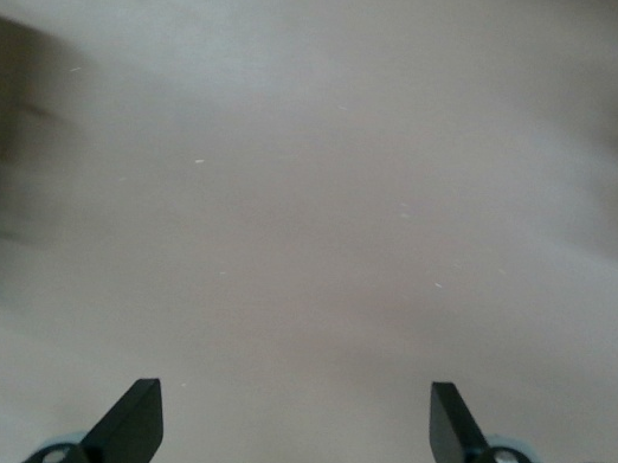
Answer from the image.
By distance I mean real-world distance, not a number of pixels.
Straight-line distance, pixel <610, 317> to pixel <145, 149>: 64.2 centimeters.
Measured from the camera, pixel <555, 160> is 55.2 centimeters away.
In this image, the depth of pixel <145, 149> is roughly 58.7 centimeters.
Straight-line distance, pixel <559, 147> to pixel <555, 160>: 1.6 centimeters.
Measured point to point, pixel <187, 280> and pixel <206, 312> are 5.0 centimeters apart.
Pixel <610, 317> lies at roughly 58.1 centimeters from the camera.
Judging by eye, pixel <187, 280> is 61.4 centimeters from the camera.
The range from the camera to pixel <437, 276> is 58.9 centimeters.
